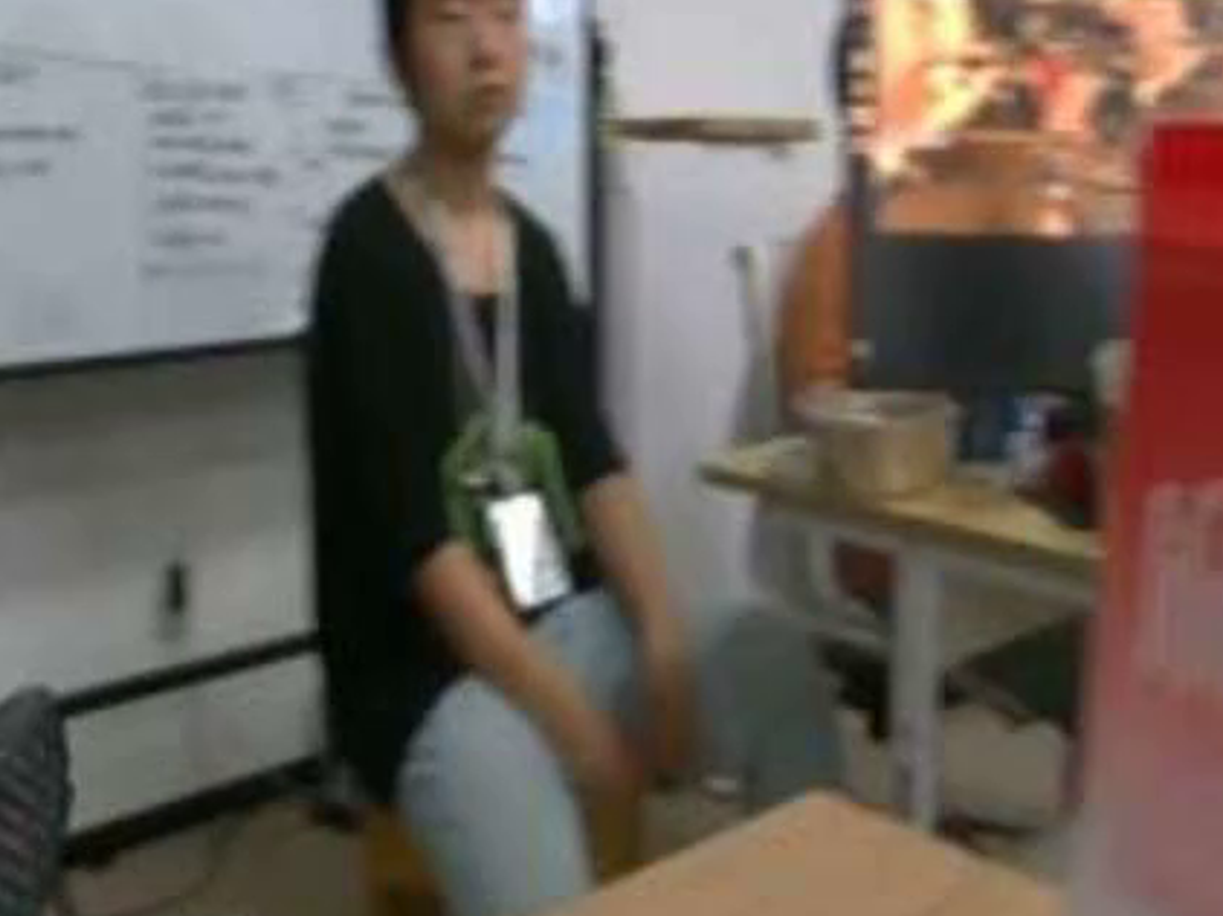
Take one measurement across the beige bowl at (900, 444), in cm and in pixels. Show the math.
Real size ≈ 15.4 cm
Edges: (815, 444), (954, 444)
Apparent size = 954 - 815 = 139 px
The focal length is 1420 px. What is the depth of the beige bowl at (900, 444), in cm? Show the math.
Distance from the camera = focal length * real size / apparent size = 1420 * 15.4 / 139 = 157.3 cm
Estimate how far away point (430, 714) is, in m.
1.86
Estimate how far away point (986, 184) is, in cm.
143.6
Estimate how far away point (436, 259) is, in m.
1.92
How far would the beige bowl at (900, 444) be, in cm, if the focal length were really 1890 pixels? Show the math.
Distance from the camera = focal length * real size / apparent size = 1890 * 15.4 / 139 = 209.4 cm
